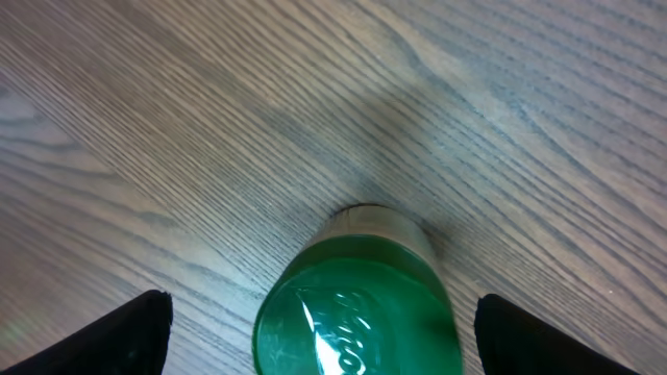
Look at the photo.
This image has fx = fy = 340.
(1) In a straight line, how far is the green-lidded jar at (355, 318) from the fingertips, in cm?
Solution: 0.8 centimeters.
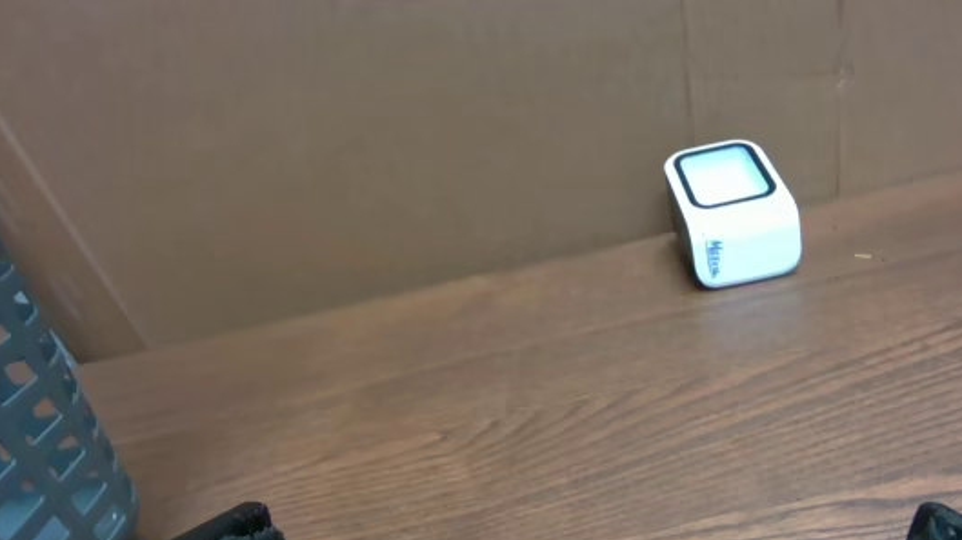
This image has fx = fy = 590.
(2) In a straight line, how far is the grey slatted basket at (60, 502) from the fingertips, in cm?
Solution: 31.0 centimeters.
